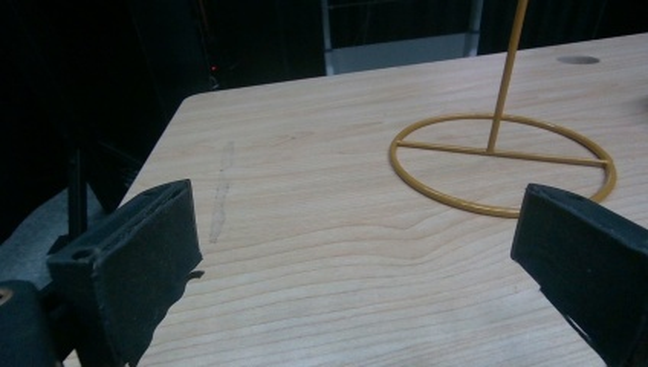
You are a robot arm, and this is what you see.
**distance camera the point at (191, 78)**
128.9 centimeters

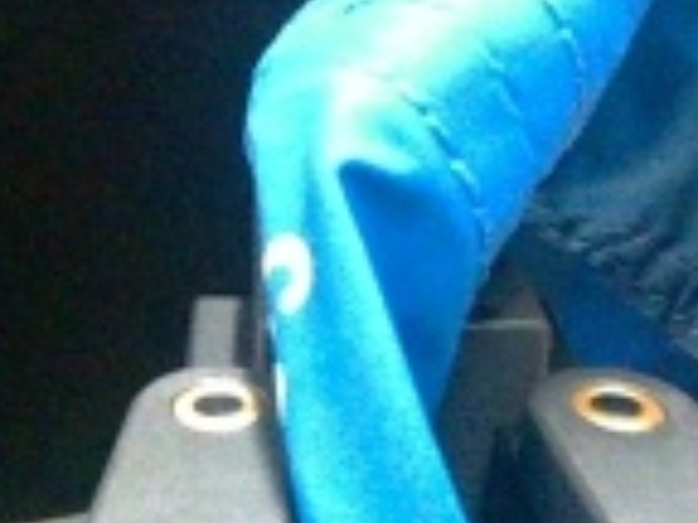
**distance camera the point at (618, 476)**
7.4 centimeters

